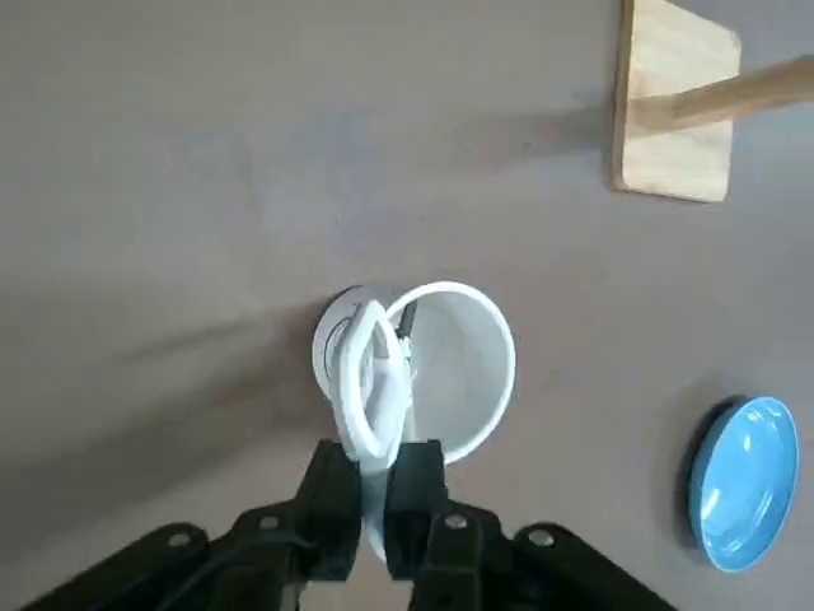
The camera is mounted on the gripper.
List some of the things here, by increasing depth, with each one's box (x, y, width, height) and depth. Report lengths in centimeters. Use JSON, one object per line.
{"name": "wooden mug rack", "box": [612, 0, 202, 202], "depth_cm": 44.1}
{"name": "blue plate", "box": [689, 397, 110, 175], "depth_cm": 56.8}

